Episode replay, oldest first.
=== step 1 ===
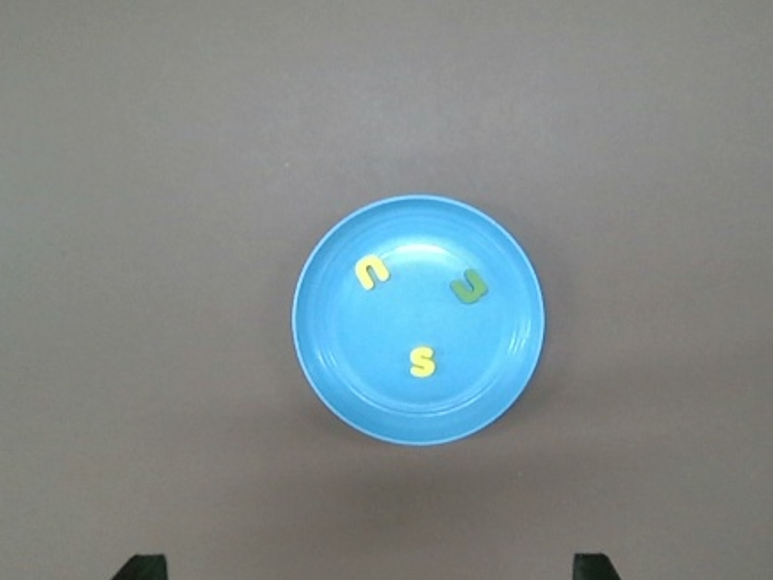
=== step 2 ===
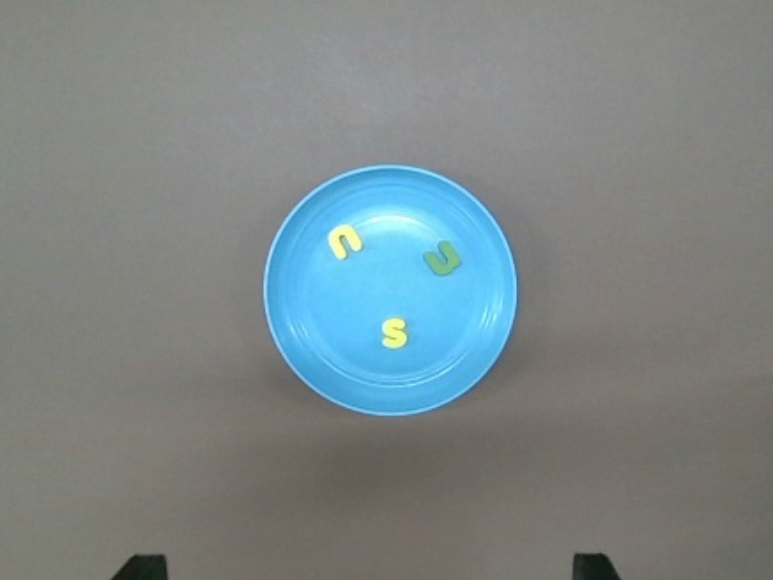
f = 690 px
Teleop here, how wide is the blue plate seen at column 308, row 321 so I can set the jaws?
7.8 inches
